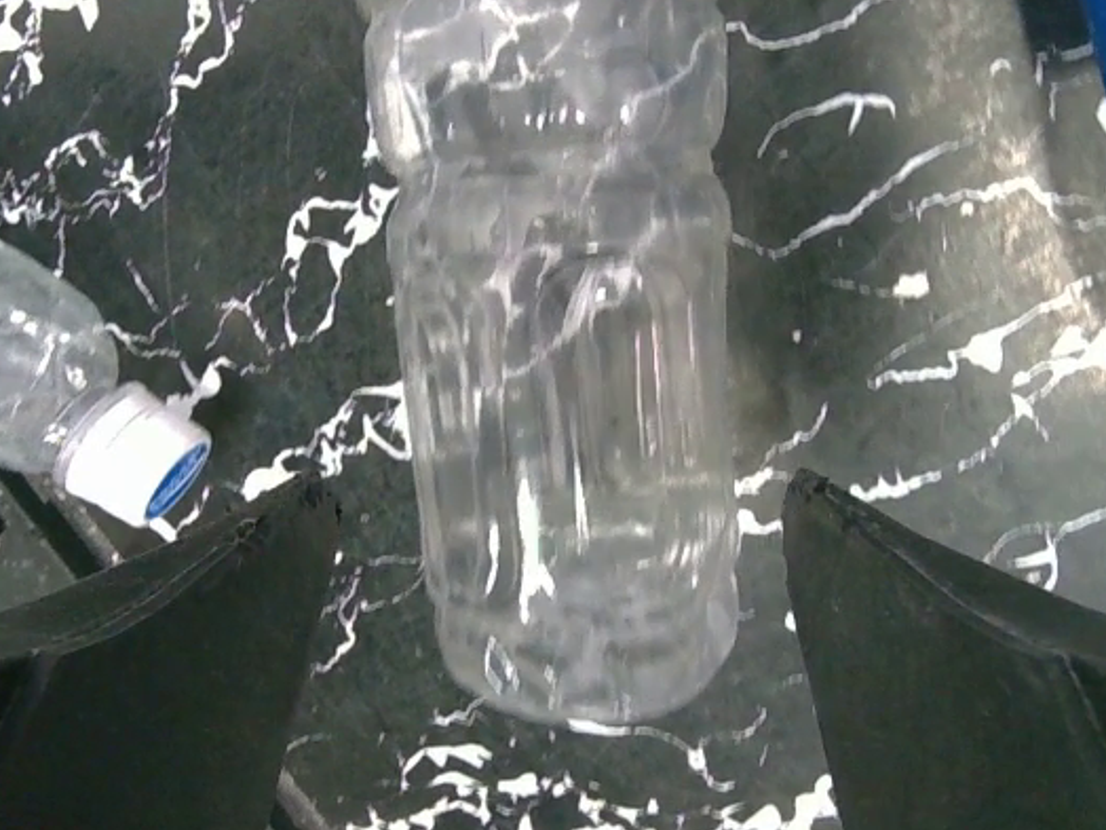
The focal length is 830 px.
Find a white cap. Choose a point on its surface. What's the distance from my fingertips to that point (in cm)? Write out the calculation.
Where the fingertips would meet: pixel (556, 488), depth ≈ 14.9 cm
White cap: pixel (134, 455), depth ≈ 20.9 cm
Forward = object depth - fingertip depth = 20.9 - 14.9 = 6.0 cm
Right of the fingertips ≈ -10.8 cm
Down from the fingertips ≈ 0.0 cm
Total distance = sqrt(forward^2 + right^2 + down^2) = sqrt(6.0^2 + (-10.8)^2 + 0.0^2) = 12.4 cm
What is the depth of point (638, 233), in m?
0.128
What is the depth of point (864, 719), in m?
0.108
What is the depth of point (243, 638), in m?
0.106
